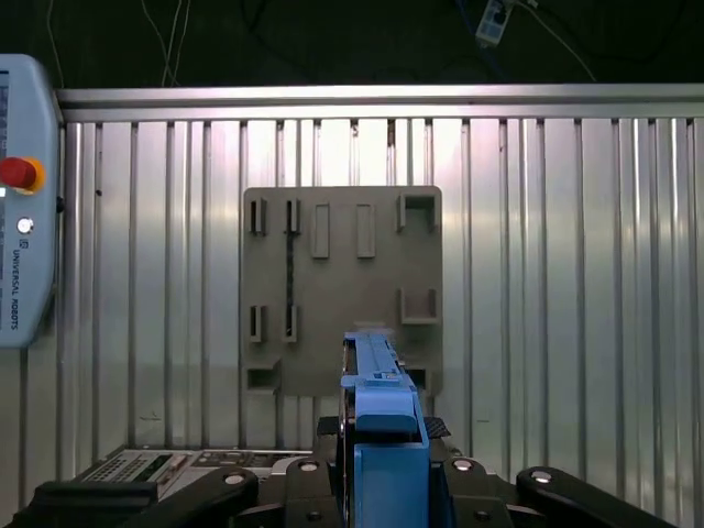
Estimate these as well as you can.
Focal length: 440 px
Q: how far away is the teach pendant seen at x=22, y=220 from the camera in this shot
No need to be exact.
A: ~43 cm
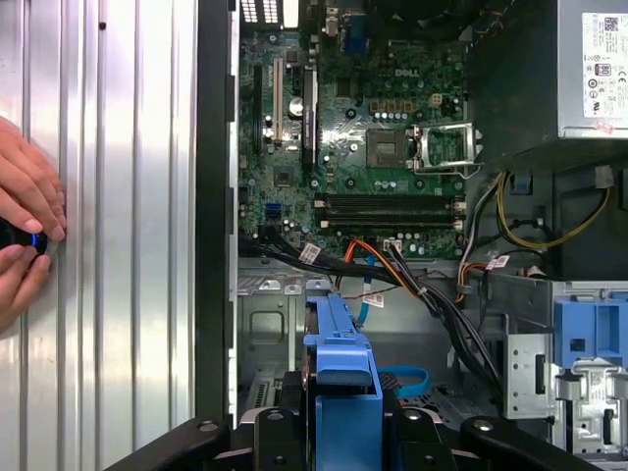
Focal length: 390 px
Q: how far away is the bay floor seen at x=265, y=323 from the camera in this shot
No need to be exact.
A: ~43 cm
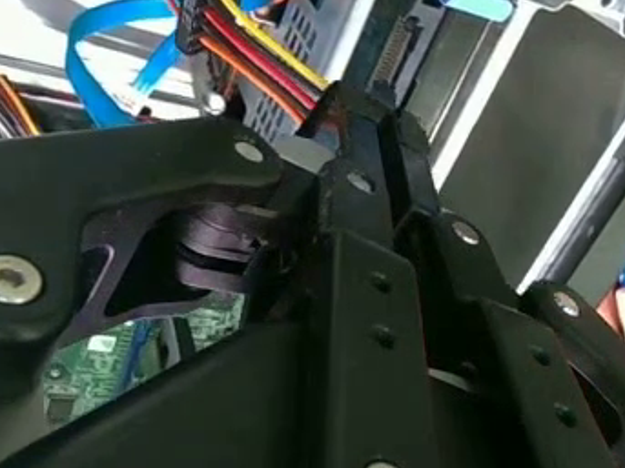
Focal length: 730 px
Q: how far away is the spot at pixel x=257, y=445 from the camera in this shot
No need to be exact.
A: ~7 cm
